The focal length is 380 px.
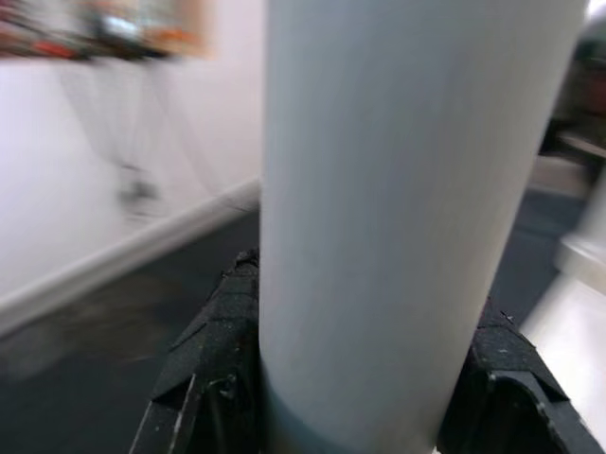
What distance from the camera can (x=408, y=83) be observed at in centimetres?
4.6

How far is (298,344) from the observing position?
5.8cm

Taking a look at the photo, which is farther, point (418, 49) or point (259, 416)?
point (259, 416)

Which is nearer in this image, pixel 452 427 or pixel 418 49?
pixel 418 49

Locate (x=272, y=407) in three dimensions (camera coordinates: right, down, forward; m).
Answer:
(-0.006, 0.032, 0.065)

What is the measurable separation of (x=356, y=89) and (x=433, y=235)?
2.2 cm

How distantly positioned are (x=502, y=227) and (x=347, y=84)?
3.1cm

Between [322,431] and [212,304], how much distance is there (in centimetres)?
3.0

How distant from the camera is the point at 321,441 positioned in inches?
2.50

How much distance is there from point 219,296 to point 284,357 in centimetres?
2.0

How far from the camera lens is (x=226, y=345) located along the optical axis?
6.3 cm

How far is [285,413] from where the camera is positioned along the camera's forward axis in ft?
0.210

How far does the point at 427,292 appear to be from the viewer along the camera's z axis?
0.177ft

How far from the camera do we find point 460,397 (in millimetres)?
65

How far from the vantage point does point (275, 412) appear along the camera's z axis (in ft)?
0.214

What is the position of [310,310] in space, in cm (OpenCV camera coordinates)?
(0.1, 1.3, 5.6)

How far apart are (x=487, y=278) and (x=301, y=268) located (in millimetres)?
28

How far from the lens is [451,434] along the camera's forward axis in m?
0.068

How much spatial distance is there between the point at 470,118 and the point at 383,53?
1.4 centimetres

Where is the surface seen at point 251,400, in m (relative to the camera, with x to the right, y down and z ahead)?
(-0.009, 0.029, 0.062)
